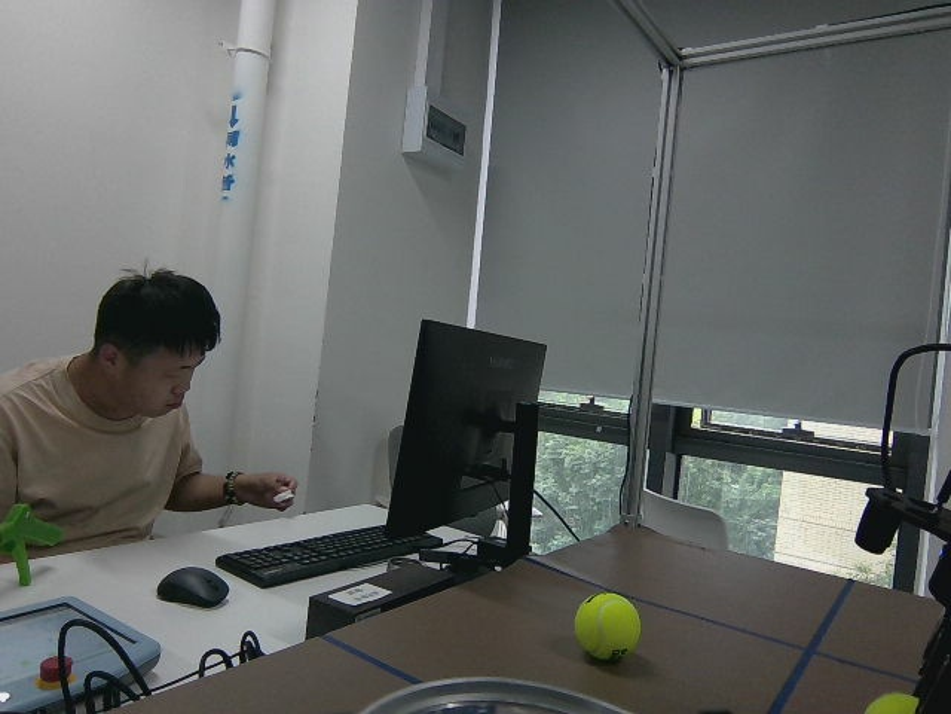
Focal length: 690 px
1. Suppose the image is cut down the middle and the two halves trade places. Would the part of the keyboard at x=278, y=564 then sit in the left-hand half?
no
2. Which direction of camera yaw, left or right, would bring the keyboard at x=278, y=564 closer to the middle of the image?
left
